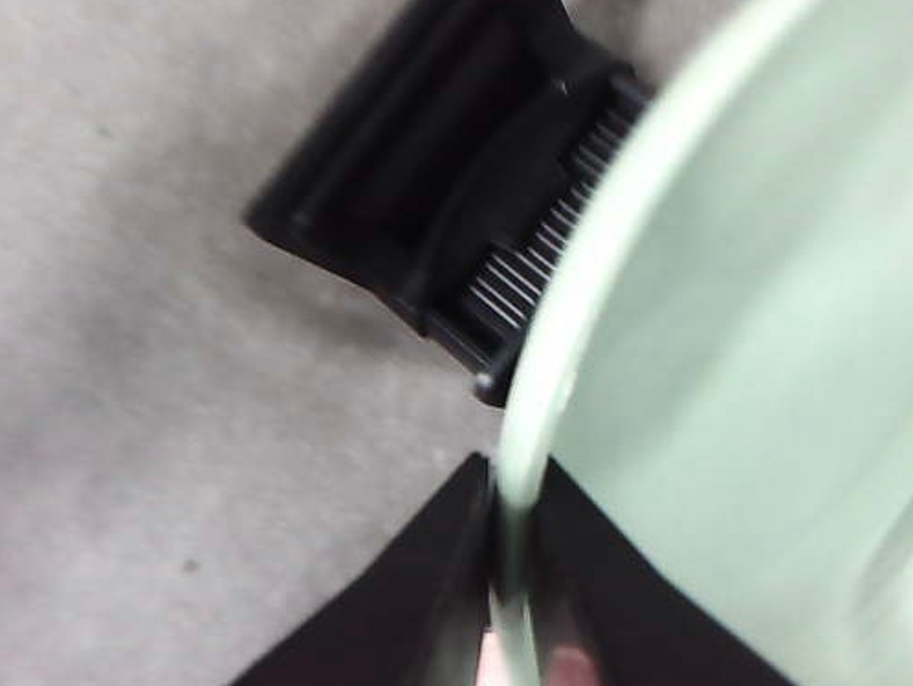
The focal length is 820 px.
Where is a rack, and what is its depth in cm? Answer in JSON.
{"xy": [439, 195], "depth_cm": 26.5}
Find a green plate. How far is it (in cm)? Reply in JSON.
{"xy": [803, 397], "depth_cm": 16.9}
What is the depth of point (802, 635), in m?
0.184
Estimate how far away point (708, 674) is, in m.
0.069
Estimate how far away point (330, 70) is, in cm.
32.4
